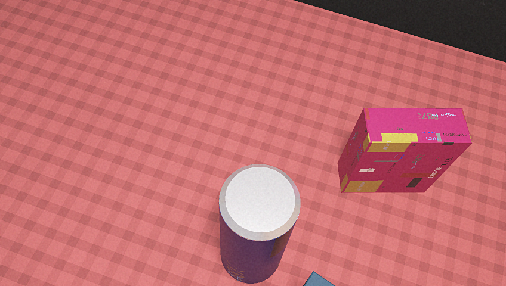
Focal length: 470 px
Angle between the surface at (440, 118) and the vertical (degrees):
90
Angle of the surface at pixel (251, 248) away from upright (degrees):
0
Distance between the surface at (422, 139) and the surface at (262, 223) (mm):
154
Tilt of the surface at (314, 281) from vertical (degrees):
90
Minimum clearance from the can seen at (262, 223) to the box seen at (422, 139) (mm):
79
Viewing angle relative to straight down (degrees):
29
